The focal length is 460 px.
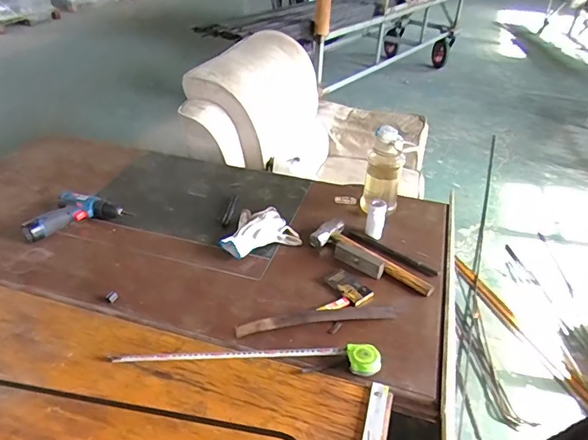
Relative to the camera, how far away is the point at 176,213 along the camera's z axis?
1.222 metres

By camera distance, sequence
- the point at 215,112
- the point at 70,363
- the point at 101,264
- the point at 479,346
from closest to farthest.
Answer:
the point at 70,363, the point at 101,264, the point at 215,112, the point at 479,346

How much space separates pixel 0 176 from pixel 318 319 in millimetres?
1056

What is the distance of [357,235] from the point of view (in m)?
1.162

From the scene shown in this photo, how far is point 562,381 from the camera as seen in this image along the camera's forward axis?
1751 mm

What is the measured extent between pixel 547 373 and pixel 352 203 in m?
1.146

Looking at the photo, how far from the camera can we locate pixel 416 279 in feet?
3.429

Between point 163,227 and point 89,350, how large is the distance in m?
0.387

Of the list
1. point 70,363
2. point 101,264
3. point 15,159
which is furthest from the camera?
point 15,159

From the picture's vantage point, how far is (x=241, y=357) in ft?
2.794

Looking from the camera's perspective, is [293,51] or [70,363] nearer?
[70,363]

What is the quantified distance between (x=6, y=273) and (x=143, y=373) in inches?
17.64

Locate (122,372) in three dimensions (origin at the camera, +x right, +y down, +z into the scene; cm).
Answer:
(-30.7, 27.4, 82.4)

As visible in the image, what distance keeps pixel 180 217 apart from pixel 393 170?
1.860ft

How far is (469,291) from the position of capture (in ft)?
6.809

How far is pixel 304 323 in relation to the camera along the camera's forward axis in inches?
35.92

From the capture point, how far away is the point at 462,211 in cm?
262.4

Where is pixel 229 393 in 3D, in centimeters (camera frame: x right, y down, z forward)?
(-11.3, 30.2, 79.7)

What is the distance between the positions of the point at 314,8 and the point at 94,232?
6.624ft

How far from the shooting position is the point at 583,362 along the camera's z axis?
183.5 cm

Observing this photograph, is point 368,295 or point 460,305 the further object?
point 460,305

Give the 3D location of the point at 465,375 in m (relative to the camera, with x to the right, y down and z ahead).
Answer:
(0.648, 0.588, 1.739)

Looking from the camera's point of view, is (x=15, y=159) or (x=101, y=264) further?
(x=15, y=159)
